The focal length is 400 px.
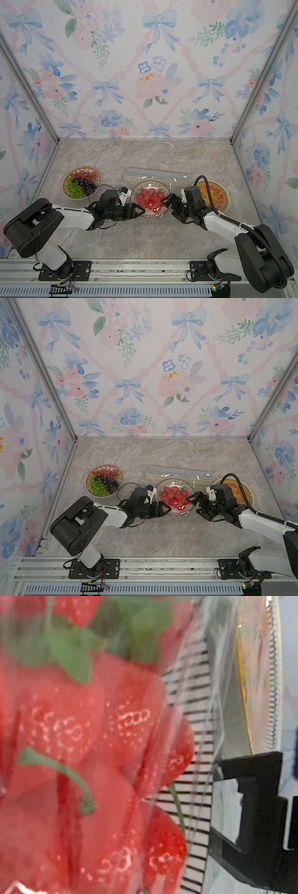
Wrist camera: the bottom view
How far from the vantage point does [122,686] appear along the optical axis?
4.92 inches

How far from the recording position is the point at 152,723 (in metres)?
0.137

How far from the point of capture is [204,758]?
0.209 m

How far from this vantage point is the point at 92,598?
11.1 cm

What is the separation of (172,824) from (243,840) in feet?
0.255

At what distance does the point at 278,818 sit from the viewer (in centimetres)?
22.7

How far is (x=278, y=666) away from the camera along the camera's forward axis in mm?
473

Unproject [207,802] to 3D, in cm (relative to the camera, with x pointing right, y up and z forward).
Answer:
(2.6, -2.8, 21.1)

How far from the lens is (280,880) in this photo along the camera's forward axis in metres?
0.219

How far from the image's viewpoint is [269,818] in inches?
8.92

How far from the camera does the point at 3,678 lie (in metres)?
0.082

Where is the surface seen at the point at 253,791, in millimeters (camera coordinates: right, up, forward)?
(51, -24, 229)

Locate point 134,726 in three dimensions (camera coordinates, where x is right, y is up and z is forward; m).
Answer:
(-0.006, 0.005, 0.127)
